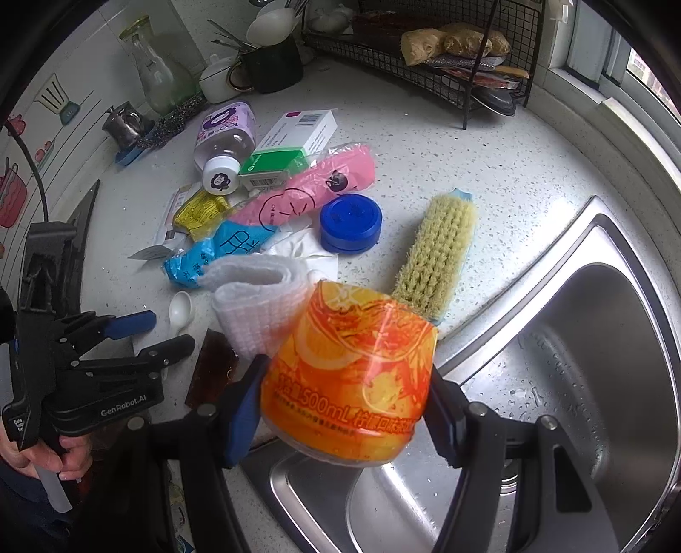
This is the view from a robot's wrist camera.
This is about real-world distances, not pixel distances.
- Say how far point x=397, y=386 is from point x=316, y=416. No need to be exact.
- 1 inch.
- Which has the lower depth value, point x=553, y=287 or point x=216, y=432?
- Point x=216, y=432.
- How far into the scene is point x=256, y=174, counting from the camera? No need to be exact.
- 8 inches.
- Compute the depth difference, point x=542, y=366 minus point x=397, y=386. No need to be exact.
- 8 inches.
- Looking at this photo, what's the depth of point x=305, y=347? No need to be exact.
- 3 inches.
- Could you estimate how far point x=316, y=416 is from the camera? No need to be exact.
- 3 inches.
